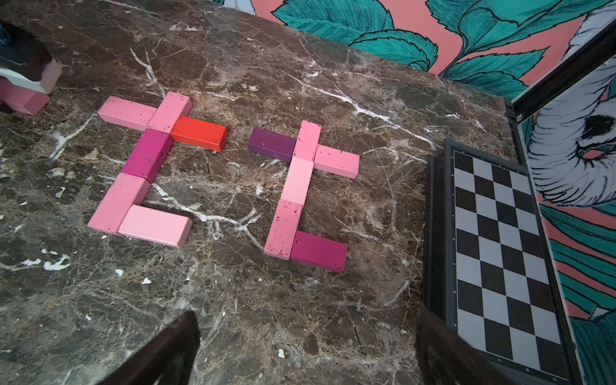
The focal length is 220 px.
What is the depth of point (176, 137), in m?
0.272
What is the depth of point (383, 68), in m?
0.405
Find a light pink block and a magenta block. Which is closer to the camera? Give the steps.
Light pink block: pixel (150, 225), depth ≈ 22.3 cm
Magenta block: pixel (144, 163), depth ≈ 24.6 cm
Compare the depths: 22.3 < 24.6
Closer to the camera: light pink block
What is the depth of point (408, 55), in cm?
44.0
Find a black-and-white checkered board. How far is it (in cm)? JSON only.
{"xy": [508, 324], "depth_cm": 21.7}
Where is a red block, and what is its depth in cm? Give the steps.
Pixel: (197, 132)
Endpoints: (173, 126), (226, 140)
Apparent size = √((226 − 173)² + (140 − 126)²) = 55 px
True size ≈ 6.7 cm
Distance from the camera = focal length × true size / apparent size = 220 × 6.7 / 55 = 26.8 cm
